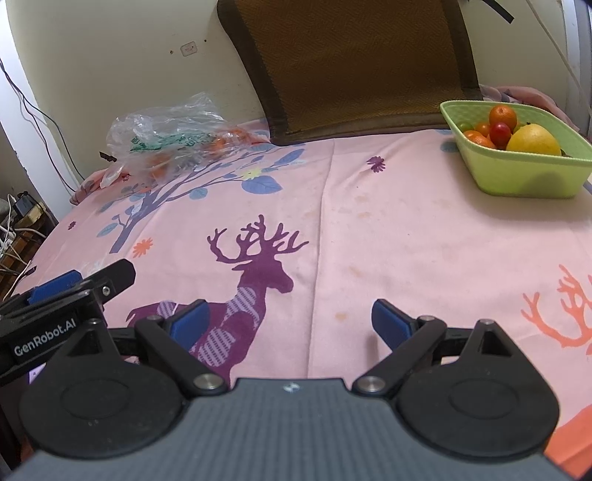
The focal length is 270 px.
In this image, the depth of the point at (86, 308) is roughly 10.2 cm.
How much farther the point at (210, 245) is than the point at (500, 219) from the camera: 8.4 cm.
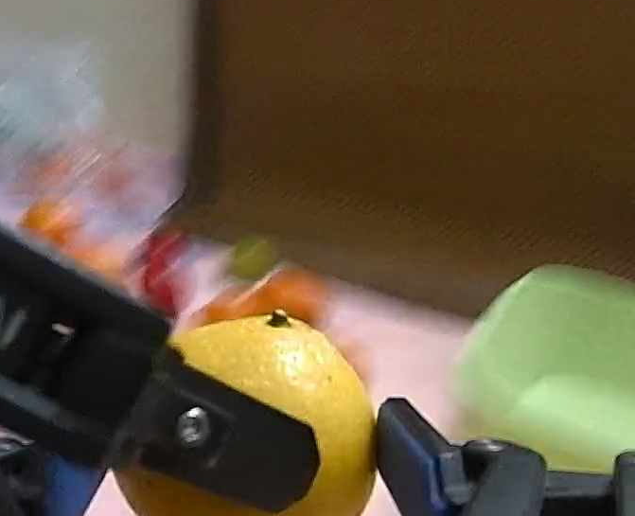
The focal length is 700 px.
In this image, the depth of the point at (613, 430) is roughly 30.7 cm.
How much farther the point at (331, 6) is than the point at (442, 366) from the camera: 13.0 cm.
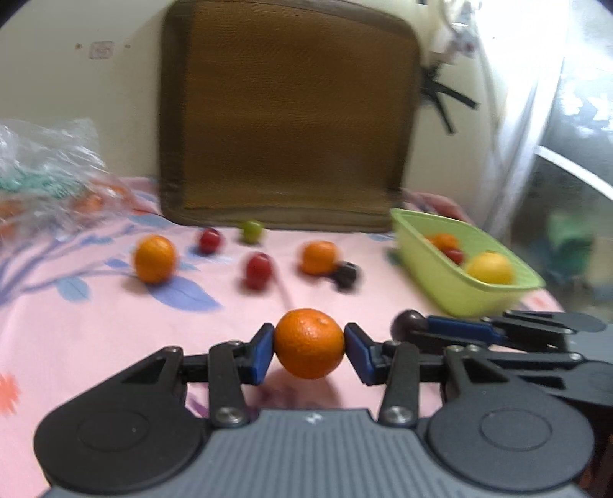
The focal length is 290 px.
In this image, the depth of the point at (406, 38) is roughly 32.3 cm.
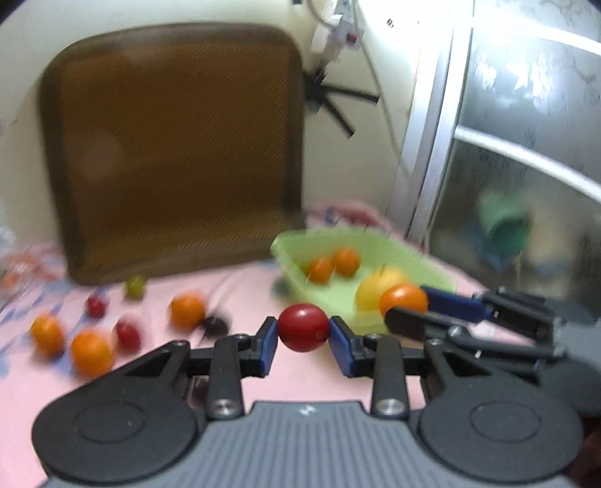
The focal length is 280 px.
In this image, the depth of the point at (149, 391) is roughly 6.1 cm.
